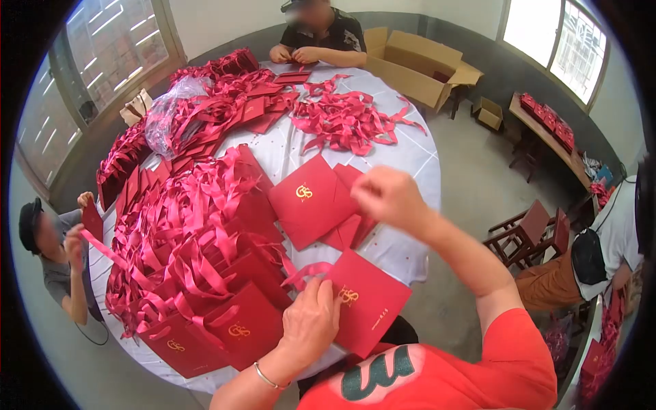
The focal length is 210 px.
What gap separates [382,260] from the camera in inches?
14.46

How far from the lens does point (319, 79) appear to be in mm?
751

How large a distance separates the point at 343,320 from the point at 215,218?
249 millimetres

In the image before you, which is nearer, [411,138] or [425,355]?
[425,355]

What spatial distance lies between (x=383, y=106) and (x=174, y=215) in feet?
2.150

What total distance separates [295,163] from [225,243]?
291mm

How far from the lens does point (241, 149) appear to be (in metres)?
0.472

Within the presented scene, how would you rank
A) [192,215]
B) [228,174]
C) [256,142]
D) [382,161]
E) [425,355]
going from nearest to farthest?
[425,355] < [192,215] < [228,174] < [382,161] < [256,142]

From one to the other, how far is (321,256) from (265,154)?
30.7cm

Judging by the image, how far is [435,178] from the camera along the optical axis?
0.465 metres

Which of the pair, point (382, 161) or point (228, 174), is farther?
point (382, 161)

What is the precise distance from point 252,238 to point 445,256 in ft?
0.935

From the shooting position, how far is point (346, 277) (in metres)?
0.335

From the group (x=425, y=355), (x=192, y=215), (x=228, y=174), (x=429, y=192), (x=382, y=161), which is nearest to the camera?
(x=425, y=355)

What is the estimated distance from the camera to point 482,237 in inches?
79.32

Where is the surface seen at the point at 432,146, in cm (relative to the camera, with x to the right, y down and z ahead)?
(27.8, -16.9, 52.2)

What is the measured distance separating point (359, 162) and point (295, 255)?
26.1 centimetres

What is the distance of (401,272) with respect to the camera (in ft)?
1.143

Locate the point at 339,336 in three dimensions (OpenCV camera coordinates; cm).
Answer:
(1.1, 20.4, 28.9)

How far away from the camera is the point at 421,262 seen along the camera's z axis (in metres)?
0.364

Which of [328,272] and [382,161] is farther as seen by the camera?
[382,161]

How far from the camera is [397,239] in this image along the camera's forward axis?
0.387 m

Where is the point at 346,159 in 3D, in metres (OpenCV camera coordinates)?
(0.033, -0.116, 0.495)
